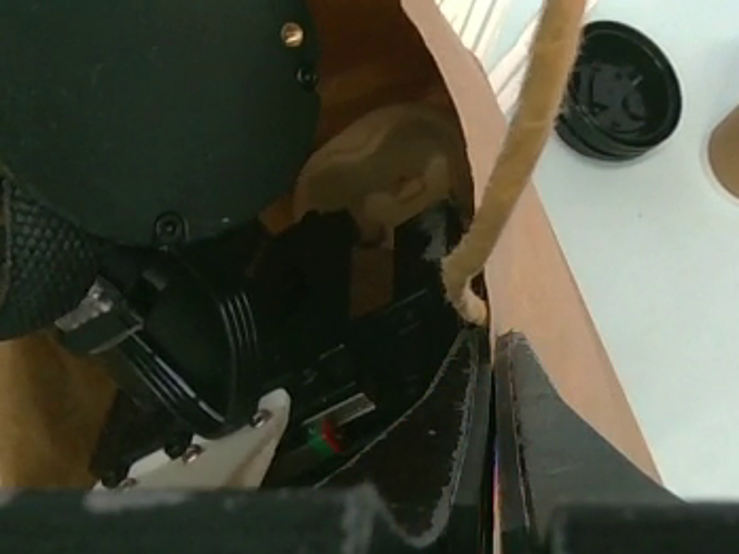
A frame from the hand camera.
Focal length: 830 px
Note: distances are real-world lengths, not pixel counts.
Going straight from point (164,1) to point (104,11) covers 0.9 cm.
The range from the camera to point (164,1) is 13.3 cm.
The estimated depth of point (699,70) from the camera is 57.6 cm.
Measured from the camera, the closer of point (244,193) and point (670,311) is point (244,193).
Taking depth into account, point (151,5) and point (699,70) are 53.4 cm apart.
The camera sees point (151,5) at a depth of 13.2 cm.
